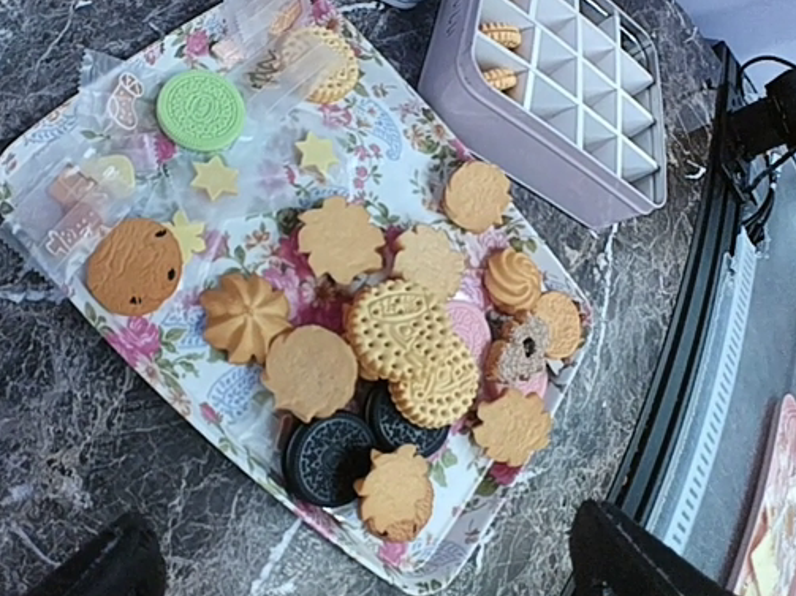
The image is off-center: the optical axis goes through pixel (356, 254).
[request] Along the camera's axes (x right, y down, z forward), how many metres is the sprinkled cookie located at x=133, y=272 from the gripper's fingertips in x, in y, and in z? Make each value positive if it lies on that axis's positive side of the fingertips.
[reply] (-0.097, -0.047, 0.126)
